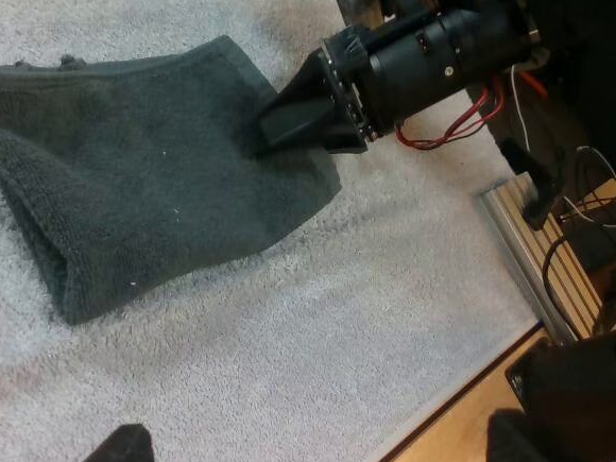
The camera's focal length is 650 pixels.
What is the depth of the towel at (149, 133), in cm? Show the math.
Physical size ≈ 13.3 cm
Opposite edges: (120, 62), (203, 267)
Size in the image = √((203 − 120)² + (267 − 62)²) = 221 px
Depth = focal length × physical size / size in the image = 650 × 13.3 / 221 = 39.1 cm
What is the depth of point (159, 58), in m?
0.411
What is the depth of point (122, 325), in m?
0.346
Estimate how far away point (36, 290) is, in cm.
32.8
